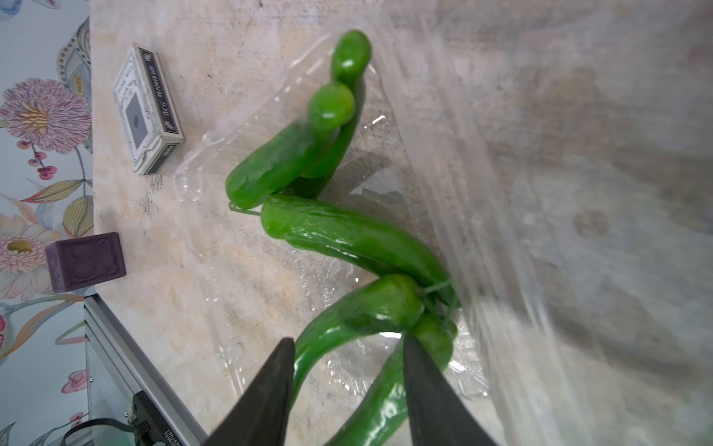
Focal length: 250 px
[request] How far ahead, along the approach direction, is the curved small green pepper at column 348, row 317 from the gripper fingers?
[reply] 13 mm
